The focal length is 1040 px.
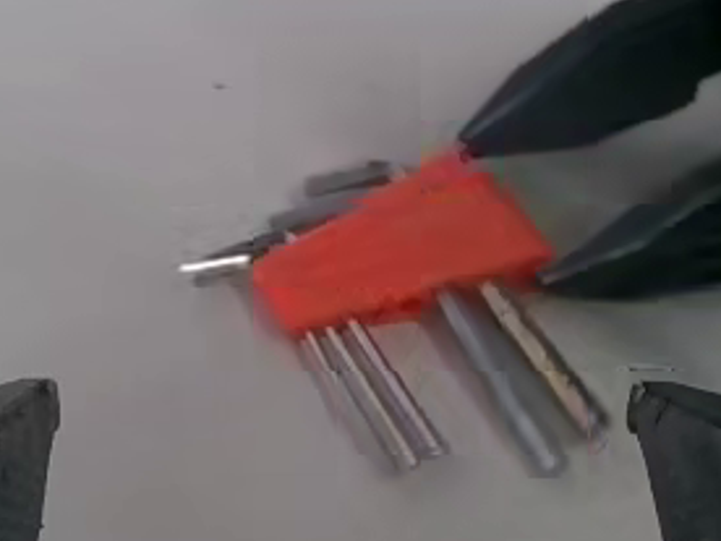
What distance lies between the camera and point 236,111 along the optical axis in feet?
0.695

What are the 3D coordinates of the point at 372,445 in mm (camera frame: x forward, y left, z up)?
(164, -2, -28)

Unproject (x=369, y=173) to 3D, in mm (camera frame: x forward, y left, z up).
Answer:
(202, -1, 18)

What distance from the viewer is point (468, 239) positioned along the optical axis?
18.3 centimetres

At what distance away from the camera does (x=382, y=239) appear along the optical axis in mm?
182

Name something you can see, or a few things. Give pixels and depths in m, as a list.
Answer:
- holder (403,252): 0.181 m

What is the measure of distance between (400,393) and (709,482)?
8.4cm

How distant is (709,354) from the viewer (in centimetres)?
18.5

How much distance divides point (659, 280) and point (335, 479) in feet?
0.214

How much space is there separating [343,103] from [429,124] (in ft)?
0.060

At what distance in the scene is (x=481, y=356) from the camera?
0.583 feet

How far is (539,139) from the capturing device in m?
0.201

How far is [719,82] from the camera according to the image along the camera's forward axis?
23.2cm

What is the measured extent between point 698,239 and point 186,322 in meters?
0.085

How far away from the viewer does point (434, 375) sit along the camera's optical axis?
17.5cm
